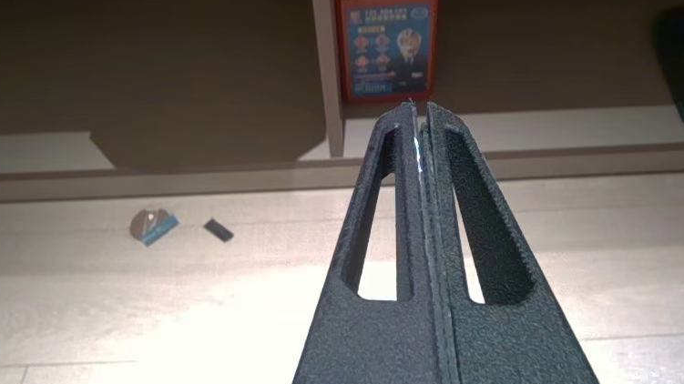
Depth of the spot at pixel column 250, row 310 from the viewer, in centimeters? About 80.0 cm
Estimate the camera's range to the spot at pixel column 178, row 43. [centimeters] About 98.8 cm
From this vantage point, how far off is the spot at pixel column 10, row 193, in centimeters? About 89.8 cm
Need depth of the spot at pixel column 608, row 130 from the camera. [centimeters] About 84.3 cm
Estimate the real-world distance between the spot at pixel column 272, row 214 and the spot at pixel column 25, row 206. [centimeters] About 37.8 cm
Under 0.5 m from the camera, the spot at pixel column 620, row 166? No
